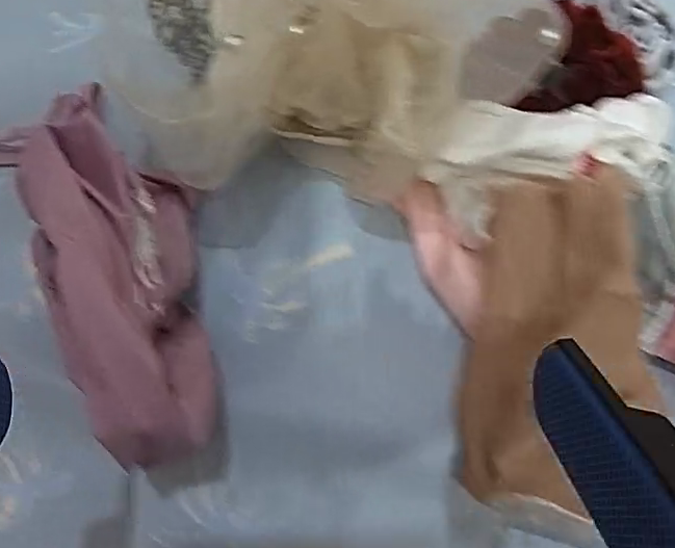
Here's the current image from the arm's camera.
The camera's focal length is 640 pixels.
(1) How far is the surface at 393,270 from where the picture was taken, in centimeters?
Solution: The surface at 393,270 sits about 24.2 cm away.
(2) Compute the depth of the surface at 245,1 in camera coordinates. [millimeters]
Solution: Estimated at 207 mm.
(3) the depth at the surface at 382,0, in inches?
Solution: That's 7.5 in.
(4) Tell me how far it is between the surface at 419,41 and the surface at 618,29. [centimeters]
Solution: Roughly 10.7 cm in a straight line.
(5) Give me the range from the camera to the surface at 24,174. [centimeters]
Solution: The surface at 24,174 sits about 18.1 cm away.
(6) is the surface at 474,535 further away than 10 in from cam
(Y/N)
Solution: N
